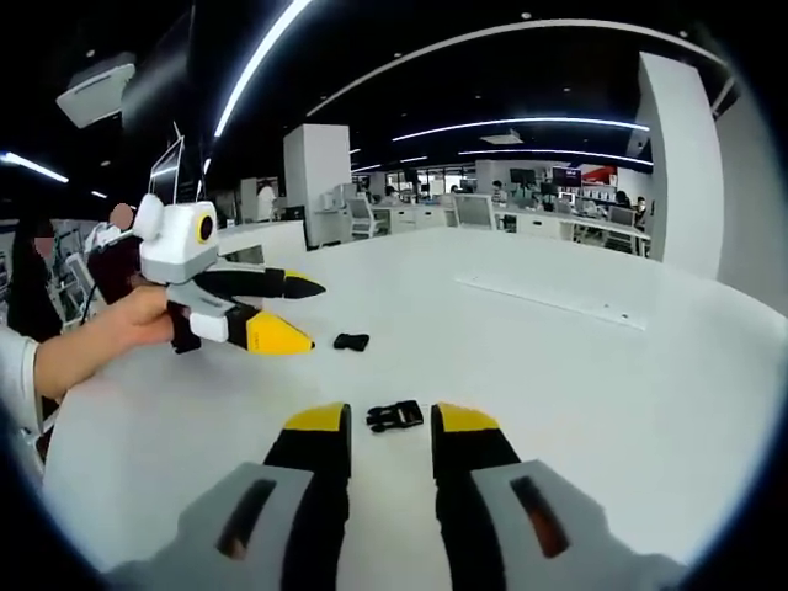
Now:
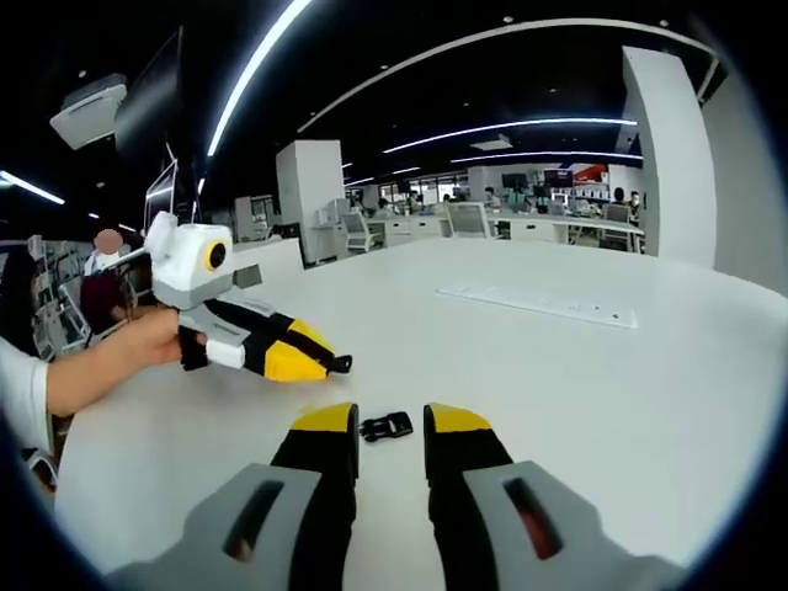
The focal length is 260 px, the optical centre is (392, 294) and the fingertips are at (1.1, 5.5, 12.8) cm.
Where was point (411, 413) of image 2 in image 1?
[421, 403]
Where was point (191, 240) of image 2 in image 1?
[183, 214]
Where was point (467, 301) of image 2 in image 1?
[474, 290]
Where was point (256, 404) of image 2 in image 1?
[252, 388]
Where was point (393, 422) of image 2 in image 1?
[403, 411]
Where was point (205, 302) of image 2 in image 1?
[194, 277]
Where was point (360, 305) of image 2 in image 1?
[366, 289]
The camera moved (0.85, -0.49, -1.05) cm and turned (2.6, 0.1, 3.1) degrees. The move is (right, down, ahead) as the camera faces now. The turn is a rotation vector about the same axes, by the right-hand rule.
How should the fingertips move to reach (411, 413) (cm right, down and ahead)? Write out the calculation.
In image 1: (421, 403)
Lens distortion: too large to triangulate
Estimated depth ≈ 16.8 cm
Right of the camera ≈ 1.3 cm
Down from the camera ≈ 8.3 cm
From the fingertips = (right, down, depth) − fingertips = (1.3, 8.3, 16.8) − (1.1, 5.5, 12.8) = (0.2, 2.8, 4.0) cm
If I closed now, would that point be between the fingertips? no
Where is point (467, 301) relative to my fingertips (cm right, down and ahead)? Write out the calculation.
In image 1: (474, 290)
Lens distortion: small
Without the rotation = (474, 290) rotated by (-2.6, -0.1, -3.1) degrees = (473, 297)
Shift in x = 473 − 467 = 6 px, too small to triangulate
Estimated depth ≈ 35.5 cm
Right of the camera ≈ 10.5 cm
Down from the camera ≈ 0.9 cm
From the fingertips = (right, down, depth) − fingertips = (10.5, 0.9, 35.5) − (1.1, 5.5, 12.8) = (9.4, -4.6, 22.7) cm
If I closed now, would that point be between the fingertips? no
